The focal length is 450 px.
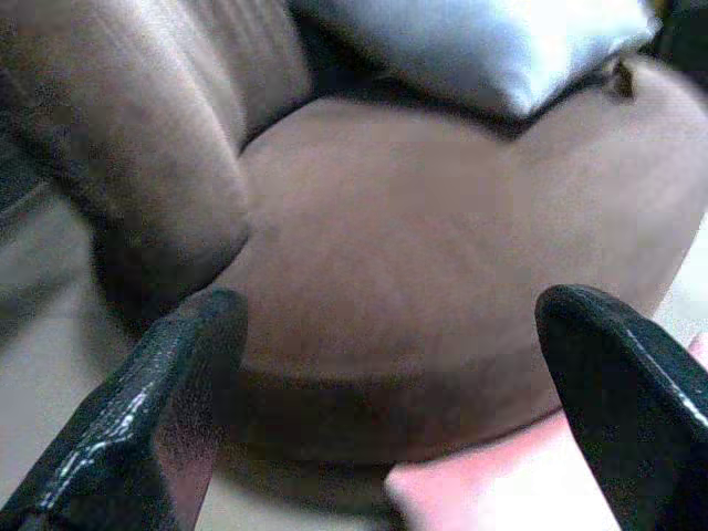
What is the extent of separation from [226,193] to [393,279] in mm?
153

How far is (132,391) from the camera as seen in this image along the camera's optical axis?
2.46 inches

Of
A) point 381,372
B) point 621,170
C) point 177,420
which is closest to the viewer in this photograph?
point 177,420

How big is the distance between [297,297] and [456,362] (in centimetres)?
13.8

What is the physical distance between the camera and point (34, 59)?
0.909 ft

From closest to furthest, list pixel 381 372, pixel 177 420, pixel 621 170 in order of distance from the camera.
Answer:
pixel 177 420 → pixel 381 372 → pixel 621 170

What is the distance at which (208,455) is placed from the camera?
7.9 cm

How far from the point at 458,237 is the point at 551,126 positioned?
183 mm

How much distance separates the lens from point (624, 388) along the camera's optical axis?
7.2 cm

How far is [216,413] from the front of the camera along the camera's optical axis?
0.269 feet

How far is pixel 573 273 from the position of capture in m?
0.353

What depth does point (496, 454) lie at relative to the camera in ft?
1.385

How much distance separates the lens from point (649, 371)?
66mm

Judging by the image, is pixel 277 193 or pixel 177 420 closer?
pixel 177 420

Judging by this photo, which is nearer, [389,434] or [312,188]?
[389,434]

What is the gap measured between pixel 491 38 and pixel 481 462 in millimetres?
403

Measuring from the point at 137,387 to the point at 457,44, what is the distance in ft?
1.583

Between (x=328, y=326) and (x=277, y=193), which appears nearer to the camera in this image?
(x=328, y=326)

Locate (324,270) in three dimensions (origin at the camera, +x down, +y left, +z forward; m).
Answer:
(0.003, 0.025, 0.385)

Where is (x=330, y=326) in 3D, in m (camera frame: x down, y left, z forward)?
(0.047, 0.019, 0.359)

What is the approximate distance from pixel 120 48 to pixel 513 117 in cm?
34.0

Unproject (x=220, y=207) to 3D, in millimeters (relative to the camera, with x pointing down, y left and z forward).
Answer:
(-48, 108, 368)

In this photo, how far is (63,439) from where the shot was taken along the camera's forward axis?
0.058 meters
